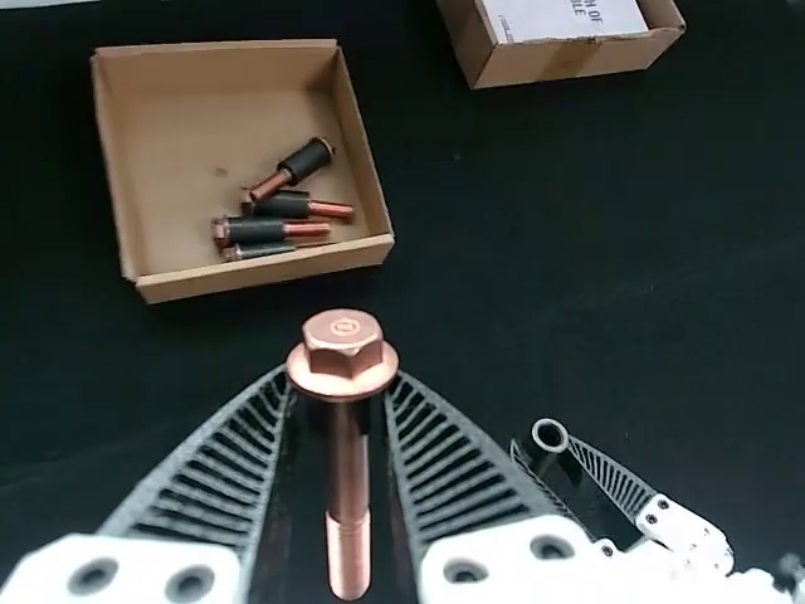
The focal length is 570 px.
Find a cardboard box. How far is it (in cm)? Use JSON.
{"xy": [199, 120], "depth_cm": 41.6}
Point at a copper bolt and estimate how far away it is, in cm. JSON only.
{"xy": [342, 364], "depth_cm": 11.2}
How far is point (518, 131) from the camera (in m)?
0.486
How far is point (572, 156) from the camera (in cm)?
49.0
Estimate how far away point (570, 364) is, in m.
0.412
